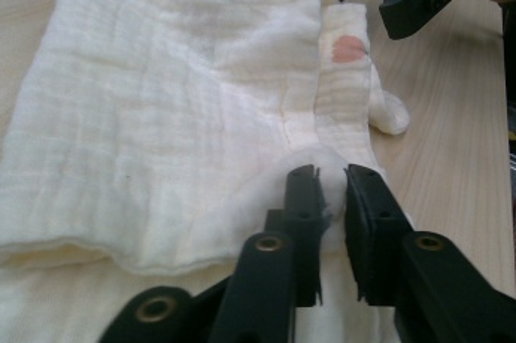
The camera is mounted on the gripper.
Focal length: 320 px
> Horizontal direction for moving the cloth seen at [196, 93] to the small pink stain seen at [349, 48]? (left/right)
right
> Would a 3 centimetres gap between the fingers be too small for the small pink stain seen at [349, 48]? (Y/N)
N
